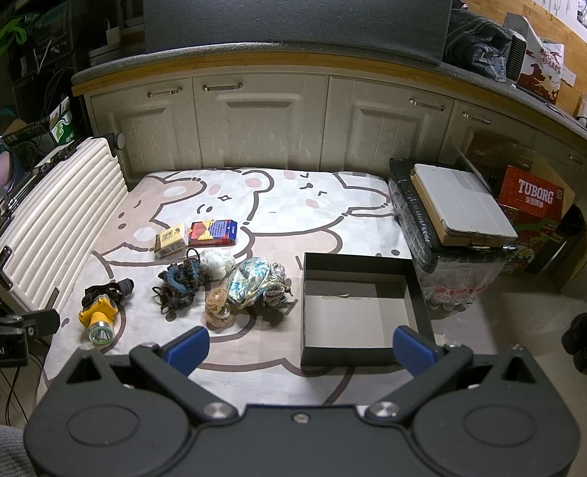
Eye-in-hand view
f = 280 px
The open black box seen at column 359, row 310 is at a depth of 47.4 cm.
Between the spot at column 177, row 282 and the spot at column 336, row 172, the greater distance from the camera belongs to the spot at column 336, row 172.
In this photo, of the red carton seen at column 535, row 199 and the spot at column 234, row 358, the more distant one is the red carton seen at column 535, row 199.
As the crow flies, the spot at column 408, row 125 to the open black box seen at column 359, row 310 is 52.5 cm.
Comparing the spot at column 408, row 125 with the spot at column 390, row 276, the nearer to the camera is the spot at column 390, row 276.
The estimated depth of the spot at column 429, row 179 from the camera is 59.0 cm.
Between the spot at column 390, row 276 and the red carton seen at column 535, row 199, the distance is 50.1 cm.
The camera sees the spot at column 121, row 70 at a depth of 55.5 cm.
